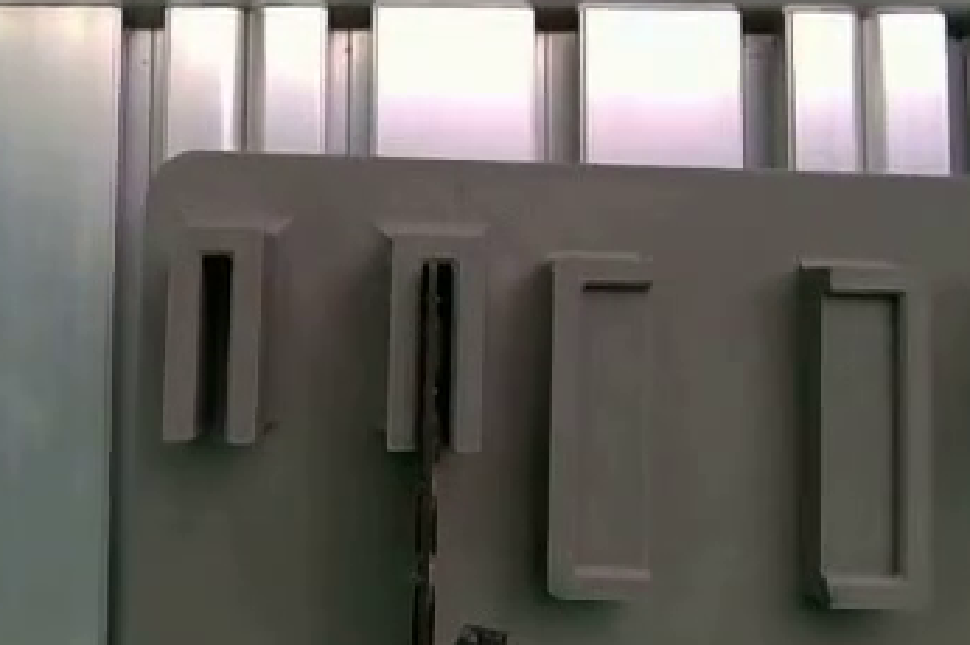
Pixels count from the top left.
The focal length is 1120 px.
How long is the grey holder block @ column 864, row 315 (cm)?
5.8cm
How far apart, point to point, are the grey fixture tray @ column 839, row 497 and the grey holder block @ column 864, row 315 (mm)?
32mm
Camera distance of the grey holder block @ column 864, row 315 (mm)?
192mm
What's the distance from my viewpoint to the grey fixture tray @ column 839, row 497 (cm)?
19.0cm
